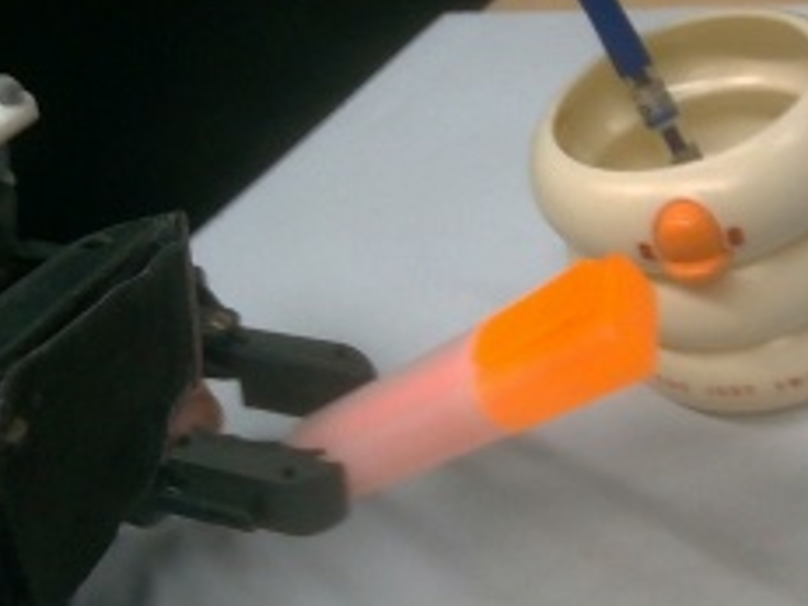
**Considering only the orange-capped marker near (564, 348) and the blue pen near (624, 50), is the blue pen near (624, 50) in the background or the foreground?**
The background

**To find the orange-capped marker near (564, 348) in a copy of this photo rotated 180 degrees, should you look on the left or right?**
Left

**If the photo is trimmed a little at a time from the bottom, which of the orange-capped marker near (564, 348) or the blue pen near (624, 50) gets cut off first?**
The orange-capped marker

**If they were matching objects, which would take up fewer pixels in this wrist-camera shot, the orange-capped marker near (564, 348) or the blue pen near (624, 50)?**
The blue pen

